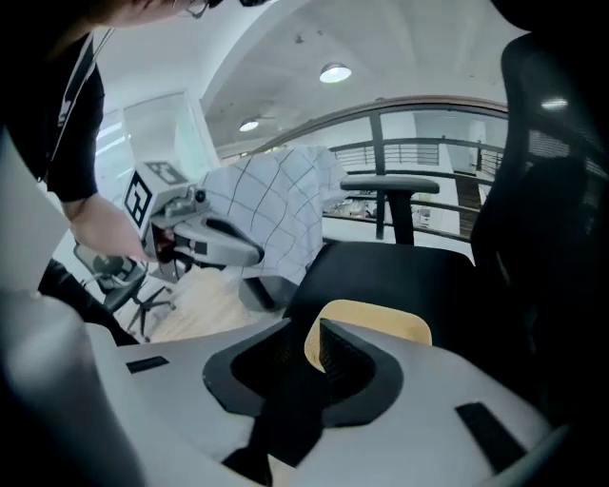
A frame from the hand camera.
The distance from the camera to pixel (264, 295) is 770 millimetres.
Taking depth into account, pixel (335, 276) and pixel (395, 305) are 148 millimetres apart.
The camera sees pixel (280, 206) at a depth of 337 millimetres.
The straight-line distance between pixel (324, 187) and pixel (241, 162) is 346 millimetres.
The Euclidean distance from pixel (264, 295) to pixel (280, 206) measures 594 millimetres.
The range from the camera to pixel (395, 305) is 236 millimetres.
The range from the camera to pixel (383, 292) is 265 millimetres.
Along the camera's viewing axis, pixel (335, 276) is 337 millimetres out.
